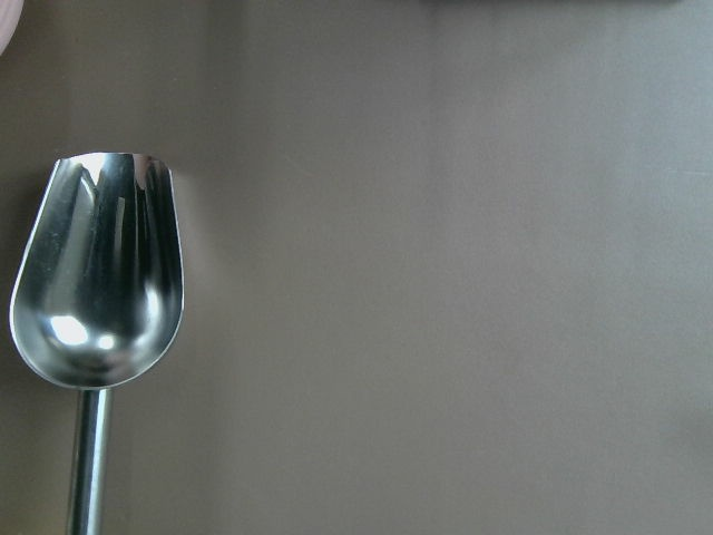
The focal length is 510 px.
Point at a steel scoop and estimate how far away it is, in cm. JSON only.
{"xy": [97, 295], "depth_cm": 31.6}
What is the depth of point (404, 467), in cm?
35.5
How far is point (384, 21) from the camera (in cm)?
34.7
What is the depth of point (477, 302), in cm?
35.7
